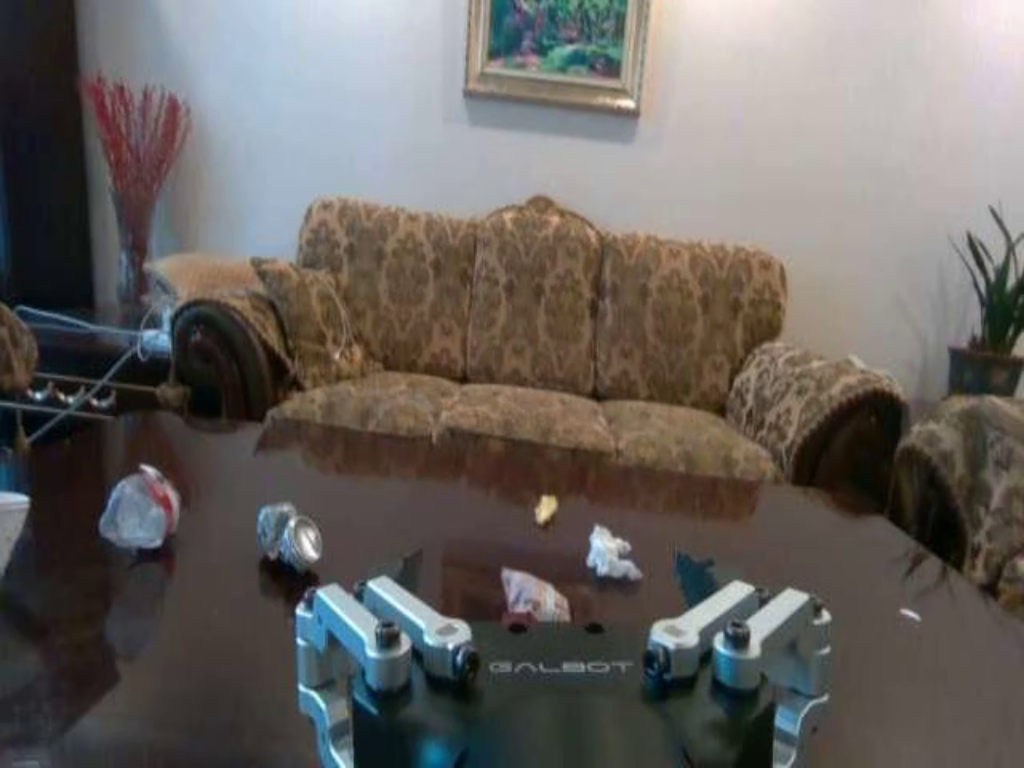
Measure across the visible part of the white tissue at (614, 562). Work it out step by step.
Physical size ≈ 5.5 cm
Opposite edges: (613, 578), (618, 538)
Size in pixels = √((618 − 613)² + (578 − 538)²) = 40 px
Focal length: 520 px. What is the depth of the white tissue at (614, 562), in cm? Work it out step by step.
Distance = focal length × physical size ÷ size in pixels = 520 × 5.5 ÷ 40 = 71.5 cm
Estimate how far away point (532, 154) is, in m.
2.343
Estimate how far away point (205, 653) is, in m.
0.502
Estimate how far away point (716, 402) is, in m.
2.047
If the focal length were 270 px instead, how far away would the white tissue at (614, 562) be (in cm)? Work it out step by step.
Distance = focal length × physical size ÷ size in pixels = 270 × 5.5 ÷ 40 = 37.1 cm
